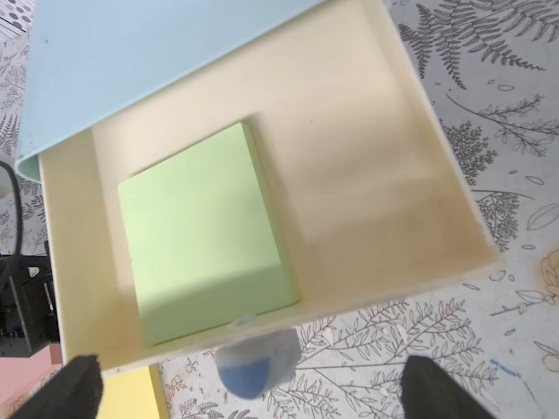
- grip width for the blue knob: 0.018 m
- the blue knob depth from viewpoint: 0.121 m
